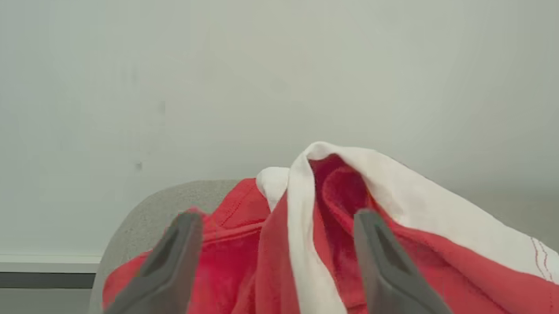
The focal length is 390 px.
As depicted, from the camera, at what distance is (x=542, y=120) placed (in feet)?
1.724

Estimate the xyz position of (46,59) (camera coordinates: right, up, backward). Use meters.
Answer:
(-0.253, 0.105, -0.438)

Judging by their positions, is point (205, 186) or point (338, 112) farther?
point (338, 112)

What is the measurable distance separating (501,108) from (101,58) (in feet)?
1.631

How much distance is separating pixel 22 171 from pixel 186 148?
0.215 metres

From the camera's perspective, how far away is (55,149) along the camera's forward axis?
1.618ft

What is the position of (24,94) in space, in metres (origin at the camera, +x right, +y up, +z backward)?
(-0.291, 0.071, -0.455)

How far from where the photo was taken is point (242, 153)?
0.521 meters

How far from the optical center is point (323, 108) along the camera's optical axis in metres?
0.497

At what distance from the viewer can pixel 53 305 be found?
0.561m

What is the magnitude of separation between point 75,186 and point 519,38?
1.943ft

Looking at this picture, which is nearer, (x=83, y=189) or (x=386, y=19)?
(x=386, y=19)

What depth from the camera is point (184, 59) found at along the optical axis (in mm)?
452

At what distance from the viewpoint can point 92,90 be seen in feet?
1.512

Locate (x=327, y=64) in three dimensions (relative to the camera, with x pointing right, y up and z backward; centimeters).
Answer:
(5.6, 10.7, -46.8)

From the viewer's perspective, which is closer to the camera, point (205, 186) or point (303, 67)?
point (205, 186)

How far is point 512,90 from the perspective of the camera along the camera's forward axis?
499 mm

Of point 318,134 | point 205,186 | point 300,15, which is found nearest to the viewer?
point 205,186

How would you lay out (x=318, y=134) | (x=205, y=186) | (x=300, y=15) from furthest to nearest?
(x=318, y=134), (x=300, y=15), (x=205, y=186)

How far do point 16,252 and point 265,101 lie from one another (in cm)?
44.0

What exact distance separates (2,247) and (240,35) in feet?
1.542

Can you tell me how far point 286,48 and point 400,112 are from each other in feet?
0.564

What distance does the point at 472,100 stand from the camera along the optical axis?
505 mm
